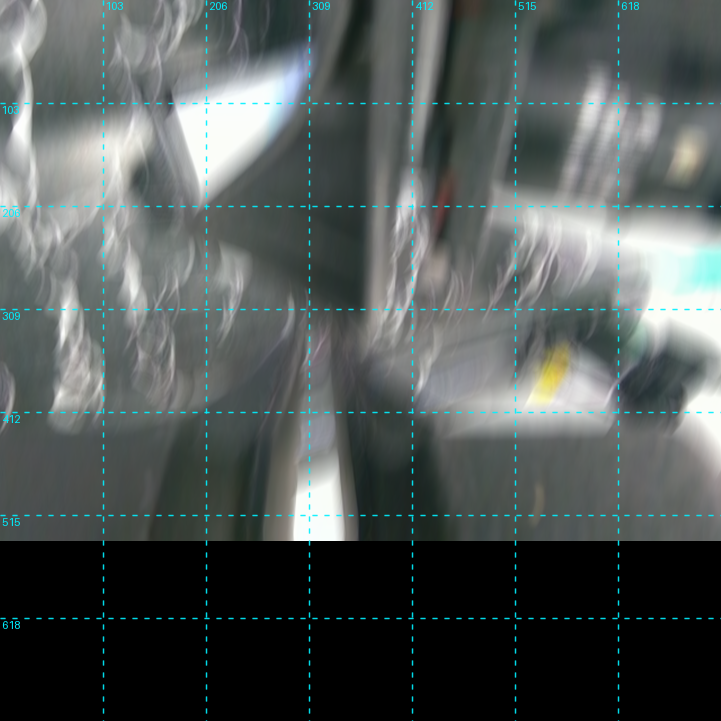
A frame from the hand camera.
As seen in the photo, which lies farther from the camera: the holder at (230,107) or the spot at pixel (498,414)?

Of the pair the holder at (230,107) and the spot at pixel (498,414), the one farther out is the spot at pixel (498,414).

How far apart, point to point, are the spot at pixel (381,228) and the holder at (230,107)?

The estimated distance from the holder at (230,107) to the spot at pixel (381,228) is 14.1 centimetres.

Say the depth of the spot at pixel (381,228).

The camera is separated from the spot at pixel (381,228) by 11.9 centimetres.

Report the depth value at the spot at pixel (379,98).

Looking through the camera, the spot at pixel (379,98) is about 10.0 centimetres away.

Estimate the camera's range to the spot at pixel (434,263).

The z-distance from the camera to the spot at pixel (434,263) is 14.4 centimetres.

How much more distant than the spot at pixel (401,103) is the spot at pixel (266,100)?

The spot at pixel (266,100) is farther from the camera than the spot at pixel (401,103) by 13.1 centimetres.

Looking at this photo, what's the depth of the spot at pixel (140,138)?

From the lens, the spot at pixel (140,138) is about 21.1 centimetres away.

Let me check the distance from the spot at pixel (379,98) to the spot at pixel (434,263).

distance from the spot at pixel (379,98) to the spot at pixel (434,263) is roughly 5.8 centimetres

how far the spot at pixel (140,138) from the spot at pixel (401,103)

A straight line from the spot at pixel (140,138) to the spot at pixel (401,103) would be 15.6 centimetres long.

